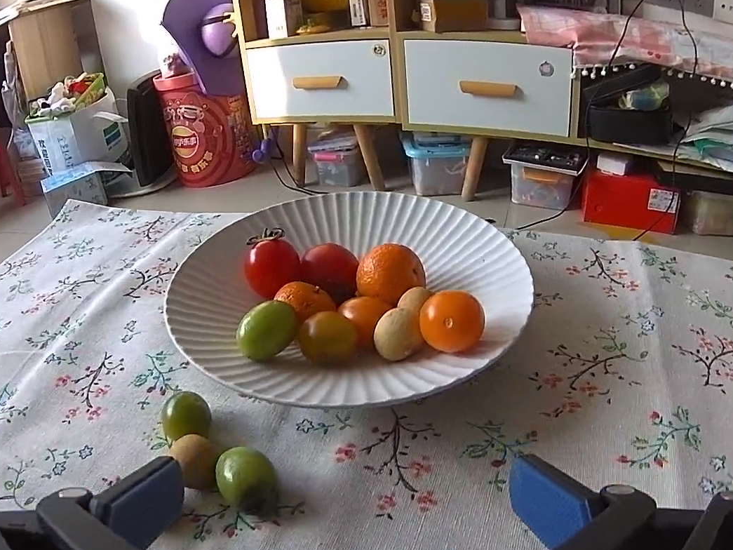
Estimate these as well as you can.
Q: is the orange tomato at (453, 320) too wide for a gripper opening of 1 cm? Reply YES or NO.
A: YES
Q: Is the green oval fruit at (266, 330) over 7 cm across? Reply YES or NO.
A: NO
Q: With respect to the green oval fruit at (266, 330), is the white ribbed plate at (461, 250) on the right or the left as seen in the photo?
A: right
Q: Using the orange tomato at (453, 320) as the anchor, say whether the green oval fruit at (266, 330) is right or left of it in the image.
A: left
